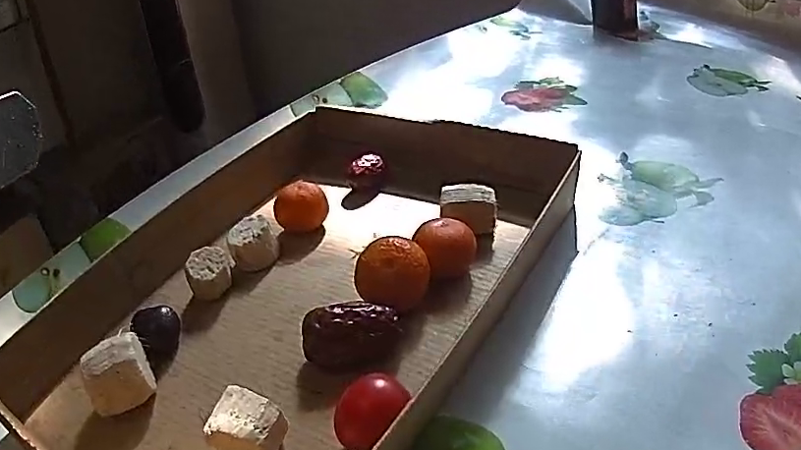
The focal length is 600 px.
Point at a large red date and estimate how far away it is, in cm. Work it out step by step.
Position in the image: (350, 332)
Edges: (302, 345), (400, 328)
Apparent size = sqrt((400 - 302)^2 + (345 - 328)^2) = 99 px
Actual size: about 4.3 cm
Depth = focal length * actual size / apparent size = 600 * 4.3 / 99 = 26.1 cm
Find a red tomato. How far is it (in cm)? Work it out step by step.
Position in the image: (371, 410)
Edges: (339, 443), (393, 375)
Apparent size = sqrt((393 - 339)^2 + (443 - 375)^2) = 87 px
Actual size: about 3.2 cm
Depth = focal length * actual size / apparent size = 600 * 3.2 / 87 = 22.1 cm
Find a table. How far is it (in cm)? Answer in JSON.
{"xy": [669, 319], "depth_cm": 27.8}
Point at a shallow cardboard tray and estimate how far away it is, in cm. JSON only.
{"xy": [552, 212], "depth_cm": 30.8}
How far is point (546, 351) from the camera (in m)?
0.27
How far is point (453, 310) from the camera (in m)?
0.29
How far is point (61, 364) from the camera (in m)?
0.27
